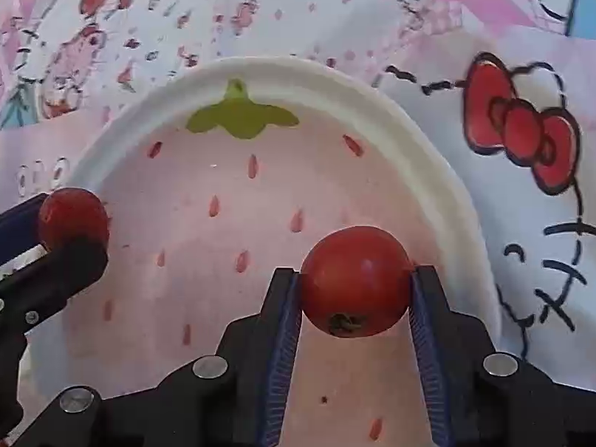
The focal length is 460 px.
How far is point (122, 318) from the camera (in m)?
0.177
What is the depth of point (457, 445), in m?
0.061
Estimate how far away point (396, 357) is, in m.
0.137
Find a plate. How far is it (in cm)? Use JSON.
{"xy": [239, 162], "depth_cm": 18.2}
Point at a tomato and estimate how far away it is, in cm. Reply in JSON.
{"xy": [354, 279], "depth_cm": 11.0}
